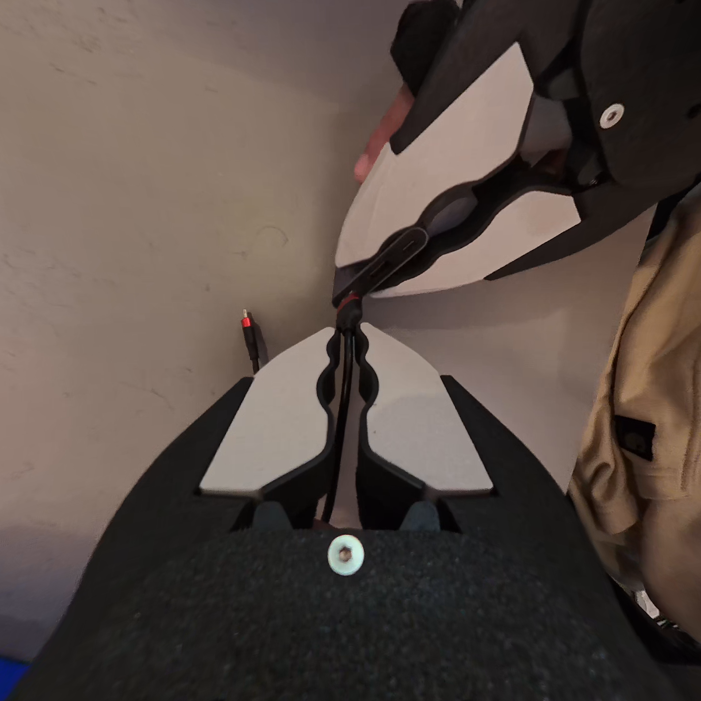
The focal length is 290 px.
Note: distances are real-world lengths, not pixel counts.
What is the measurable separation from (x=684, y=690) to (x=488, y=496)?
38.5 cm

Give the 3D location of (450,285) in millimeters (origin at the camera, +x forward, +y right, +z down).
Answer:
(139, 47, -31)

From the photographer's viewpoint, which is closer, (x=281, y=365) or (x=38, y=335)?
(x=281, y=365)

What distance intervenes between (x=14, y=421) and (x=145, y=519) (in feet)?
0.744

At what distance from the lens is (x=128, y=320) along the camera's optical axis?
0.192 meters

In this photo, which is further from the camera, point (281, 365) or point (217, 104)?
point (217, 104)

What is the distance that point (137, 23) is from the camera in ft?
0.612

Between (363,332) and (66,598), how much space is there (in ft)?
0.893

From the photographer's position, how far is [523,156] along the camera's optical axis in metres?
0.123

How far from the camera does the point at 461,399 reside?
0.284 ft

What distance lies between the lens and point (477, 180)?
0.106m

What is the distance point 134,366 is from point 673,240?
0.476 m

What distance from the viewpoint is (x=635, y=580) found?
1.094ft

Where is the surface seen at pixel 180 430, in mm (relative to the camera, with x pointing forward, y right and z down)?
(194, -112, 53)

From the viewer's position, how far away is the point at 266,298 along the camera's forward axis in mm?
193

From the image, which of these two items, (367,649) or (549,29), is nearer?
(367,649)

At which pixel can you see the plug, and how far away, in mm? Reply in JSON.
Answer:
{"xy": [351, 307], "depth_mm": 129}

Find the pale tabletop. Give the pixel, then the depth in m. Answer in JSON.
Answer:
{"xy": [132, 189], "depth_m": 0.190}

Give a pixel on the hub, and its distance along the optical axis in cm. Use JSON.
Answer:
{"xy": [383, 265], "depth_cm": 13.3}

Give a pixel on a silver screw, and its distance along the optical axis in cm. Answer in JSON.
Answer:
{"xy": [345, 555], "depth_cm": 5.2}

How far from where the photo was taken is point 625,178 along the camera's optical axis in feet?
0.329
